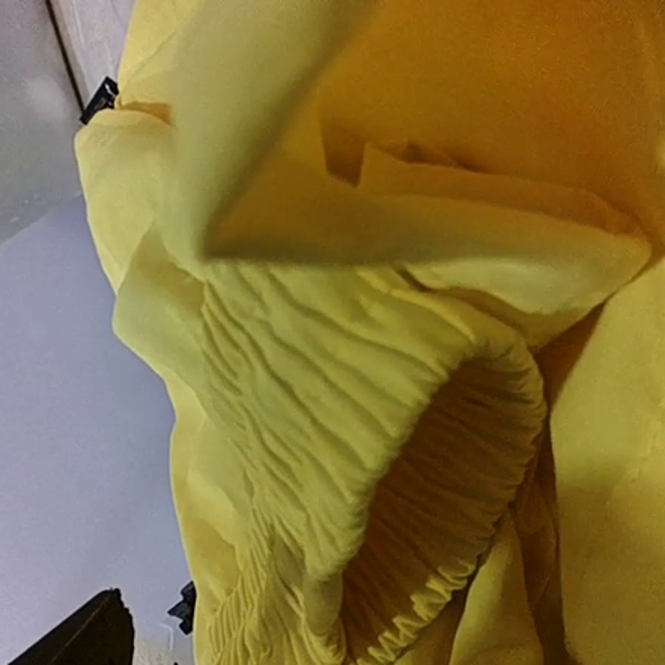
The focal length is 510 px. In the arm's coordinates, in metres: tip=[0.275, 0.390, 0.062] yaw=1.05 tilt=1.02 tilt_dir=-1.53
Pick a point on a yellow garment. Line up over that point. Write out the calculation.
Yellow garment: at (357, 202)
Spot straight below the gripper: (341, 623)
Error right in the image ≈ -0.023 m (as if seen from straight overhead; perspective puts the point's pixel right of the landing spot)
Error up in the image ≈ 0.073 m
Image right, in the arm's axes = (cos(yaw), sin(yaw)) = (cos(1.05), sin(1.05)) = (0.498, 0.867)
Image up, in the arm's axes = (-sin(yaw), cos(yaw)) = (-0.867, 0.498)
Move = error right × image right + error up × image up = -0.023 × (0.498, 0.867) + 0.073 × (-0.867, 0.498) = (-0.075, 0.016) m
Target = tip + move = (0.275, 0.390) + (-0.075, 0.016) = (0.200, 0.406) m
Distance to move = √((-0.075)² + 0.016²) = 0.077 m
Lined up already (within 0.02 m)? 0.077 ≥ 0.02, so no
